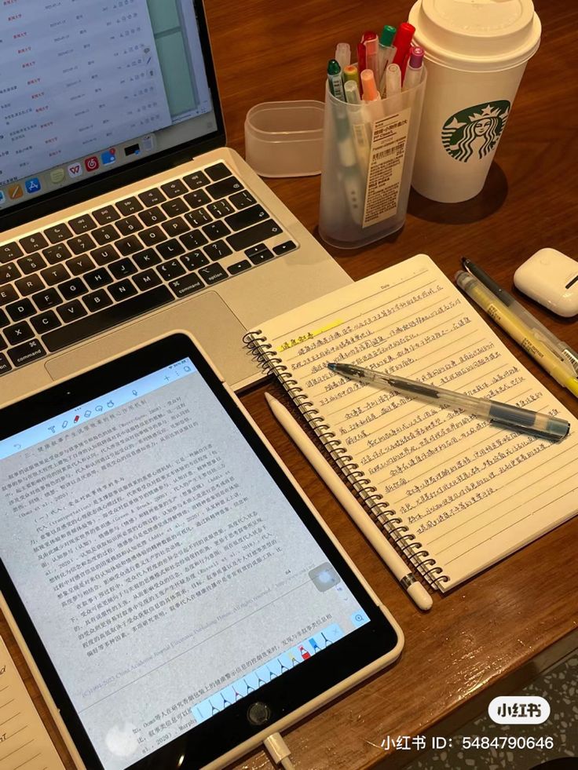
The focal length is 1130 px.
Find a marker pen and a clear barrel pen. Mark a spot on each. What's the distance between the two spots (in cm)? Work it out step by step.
Marker pen: at (403, 43), depth ≈ 69.1 cm
Clear barrel pen: at (464, 403), depth ≈ 68.4 cm
Difference in the image plane ≈ 22.4 cm
Depth difference = 69.1 − 68.4 = 0.7 cm
Straight-line distance = √(difference in the image plane² + depth difference²) = √(22.4² + 0.7²) = 22.4 cm
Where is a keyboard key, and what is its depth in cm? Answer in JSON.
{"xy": [107, 319], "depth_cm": 72.9}
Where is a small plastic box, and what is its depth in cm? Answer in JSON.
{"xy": [285, 138], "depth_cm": 80.7}
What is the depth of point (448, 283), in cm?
74.0
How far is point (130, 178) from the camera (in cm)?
77.6
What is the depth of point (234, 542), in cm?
62.5
